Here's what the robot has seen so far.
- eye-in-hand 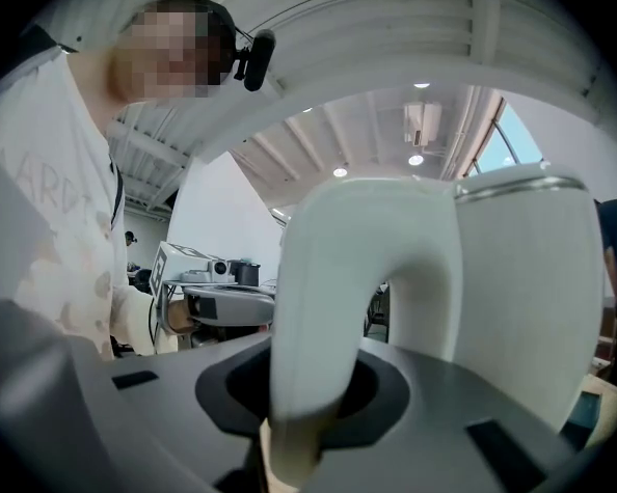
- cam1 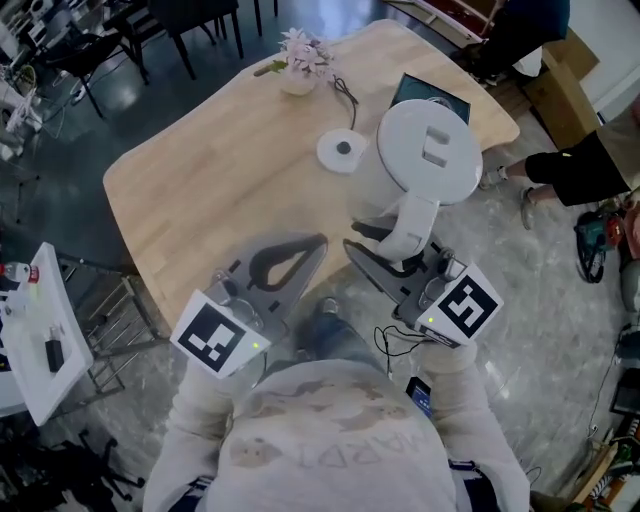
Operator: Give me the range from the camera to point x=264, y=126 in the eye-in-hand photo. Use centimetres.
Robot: 144 cm.
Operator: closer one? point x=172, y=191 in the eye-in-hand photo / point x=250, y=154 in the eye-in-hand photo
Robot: Point x=172, y=191 in the eye-in-hand photo.
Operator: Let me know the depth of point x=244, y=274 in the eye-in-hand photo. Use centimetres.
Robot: 287 cm.
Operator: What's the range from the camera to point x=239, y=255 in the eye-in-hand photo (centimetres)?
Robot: 309 cm.
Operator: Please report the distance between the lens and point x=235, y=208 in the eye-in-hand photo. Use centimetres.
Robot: 305 cm.
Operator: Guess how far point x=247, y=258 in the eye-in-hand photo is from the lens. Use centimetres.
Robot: 338 cm.
